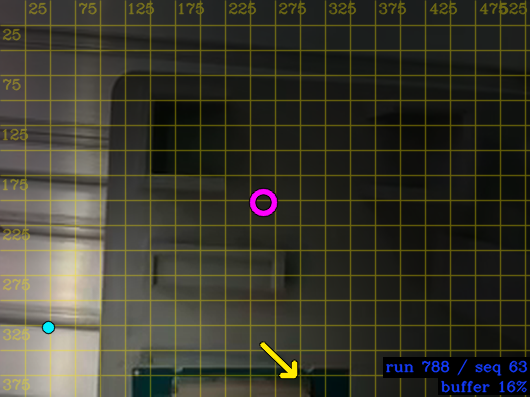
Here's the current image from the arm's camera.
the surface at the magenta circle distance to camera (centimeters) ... 31
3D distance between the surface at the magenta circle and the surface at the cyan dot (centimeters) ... 11
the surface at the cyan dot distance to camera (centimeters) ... 31
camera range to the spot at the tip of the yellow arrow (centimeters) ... 16
